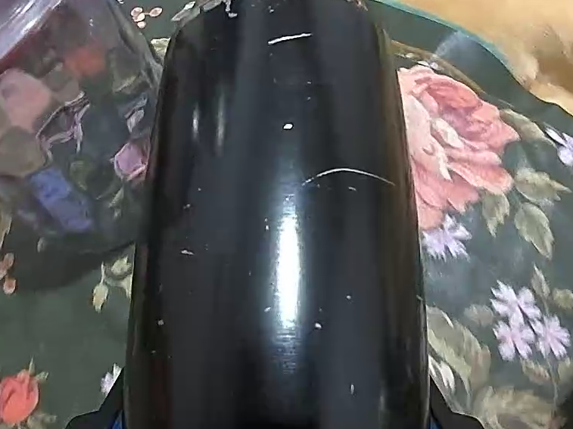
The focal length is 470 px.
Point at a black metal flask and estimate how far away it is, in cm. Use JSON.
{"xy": [276, 376], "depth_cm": 7.0}
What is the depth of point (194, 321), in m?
0.08
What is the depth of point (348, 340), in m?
0.07
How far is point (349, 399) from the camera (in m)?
0.07
